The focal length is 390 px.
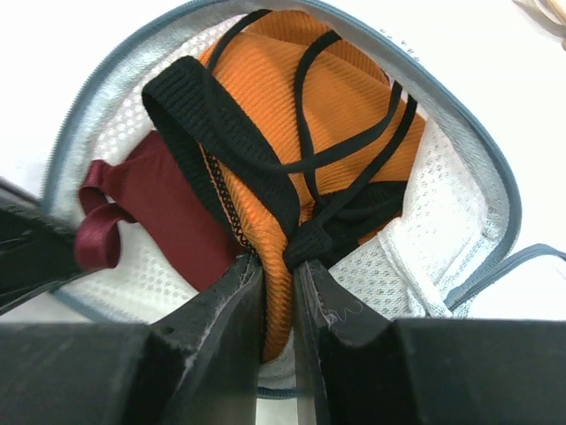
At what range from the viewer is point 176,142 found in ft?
0.41

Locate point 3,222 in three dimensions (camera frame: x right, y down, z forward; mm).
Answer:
(-94, 3, 128)

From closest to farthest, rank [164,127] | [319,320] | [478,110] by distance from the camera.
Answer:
[319,320] < [164,127] < [478,110]

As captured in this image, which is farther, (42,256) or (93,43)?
(93,43)

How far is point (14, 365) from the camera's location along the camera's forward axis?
0.03 m

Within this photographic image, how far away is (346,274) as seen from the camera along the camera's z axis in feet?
0.42

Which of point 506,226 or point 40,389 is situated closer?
point 40,389

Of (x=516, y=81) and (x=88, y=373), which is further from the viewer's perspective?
(x=516, y=81)

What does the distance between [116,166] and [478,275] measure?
0.14 metres

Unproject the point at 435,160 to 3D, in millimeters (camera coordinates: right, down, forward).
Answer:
(50, -17, 125)

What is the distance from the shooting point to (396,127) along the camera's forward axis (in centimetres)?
14.0

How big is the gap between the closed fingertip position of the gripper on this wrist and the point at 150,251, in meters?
0.05

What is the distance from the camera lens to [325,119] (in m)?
0.14

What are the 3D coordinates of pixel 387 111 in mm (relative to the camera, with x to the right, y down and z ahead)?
(38, -37, 138)

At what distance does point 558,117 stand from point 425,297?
23.9cm

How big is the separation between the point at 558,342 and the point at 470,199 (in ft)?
0.34

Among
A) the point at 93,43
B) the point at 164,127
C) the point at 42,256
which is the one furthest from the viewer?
the point at 93,43

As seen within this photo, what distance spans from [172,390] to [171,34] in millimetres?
126

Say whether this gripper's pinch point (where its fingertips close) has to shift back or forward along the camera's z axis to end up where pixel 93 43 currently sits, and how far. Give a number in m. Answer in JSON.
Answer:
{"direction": "forward", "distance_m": 0.097}

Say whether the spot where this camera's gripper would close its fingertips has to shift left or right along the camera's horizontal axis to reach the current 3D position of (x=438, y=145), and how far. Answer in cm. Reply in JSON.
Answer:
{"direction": "right", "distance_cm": 5.3}

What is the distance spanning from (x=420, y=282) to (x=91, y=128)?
0.13 m

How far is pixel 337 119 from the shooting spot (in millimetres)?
143

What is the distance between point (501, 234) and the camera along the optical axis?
5.03 inches

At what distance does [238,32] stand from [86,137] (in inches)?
2.74

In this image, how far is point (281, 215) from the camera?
0.13 m

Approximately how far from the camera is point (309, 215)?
0.14 metres

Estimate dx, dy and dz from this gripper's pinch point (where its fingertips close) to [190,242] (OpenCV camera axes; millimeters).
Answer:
(-37, -6, 12)
